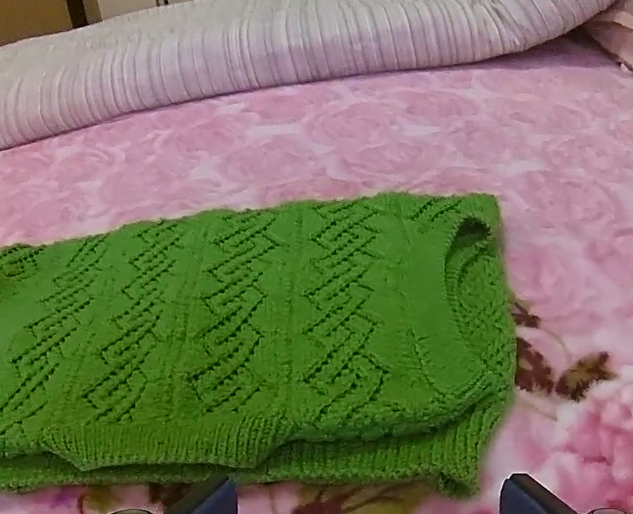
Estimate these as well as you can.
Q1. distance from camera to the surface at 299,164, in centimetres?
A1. 64.6 cm

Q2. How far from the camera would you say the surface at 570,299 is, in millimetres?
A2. 357 mm

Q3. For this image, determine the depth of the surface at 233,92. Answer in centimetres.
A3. 90.9 cm

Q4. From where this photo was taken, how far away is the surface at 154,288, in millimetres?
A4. 396 mm

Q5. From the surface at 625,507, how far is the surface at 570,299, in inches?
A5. 6.2 in

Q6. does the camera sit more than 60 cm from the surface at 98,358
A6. no

